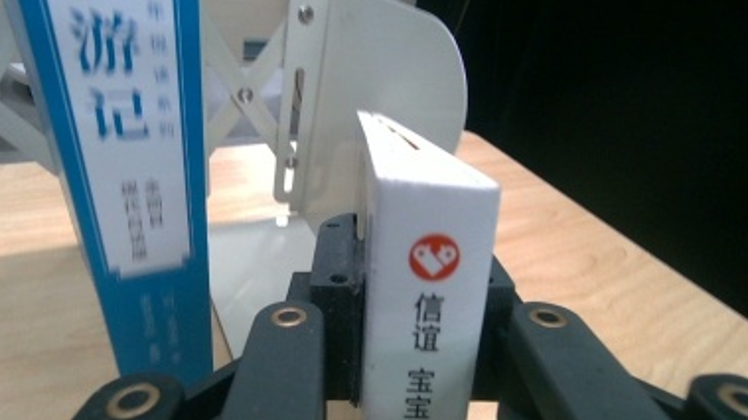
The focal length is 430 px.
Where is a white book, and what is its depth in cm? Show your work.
Position in the image: (429, 217)
Endpoints: (366, 287), (486, 285)
Apparent span = √((486 - 366)² + (287 - 285)²) = 120 px
True span ≈ 2.0 cm
Distance = focal length · true span / apparent span = 430 · 2.0 / 120 = 7.2 cm
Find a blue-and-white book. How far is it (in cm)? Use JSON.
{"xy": [127, 139], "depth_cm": 8.7}
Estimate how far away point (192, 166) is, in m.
0.098
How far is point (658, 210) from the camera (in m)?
0.998
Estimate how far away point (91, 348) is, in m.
0.220
